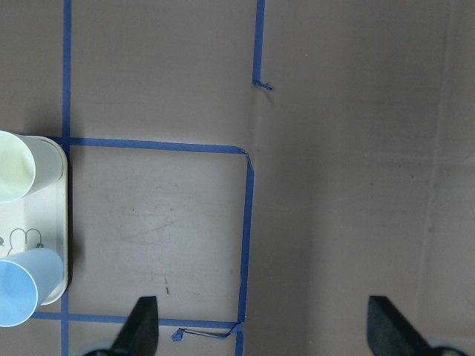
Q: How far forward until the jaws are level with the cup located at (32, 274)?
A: around 211 millimeters
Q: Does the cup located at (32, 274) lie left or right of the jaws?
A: left
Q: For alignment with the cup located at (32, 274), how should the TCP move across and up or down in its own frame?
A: left by 243 millimeters, then down by 72 millimeters
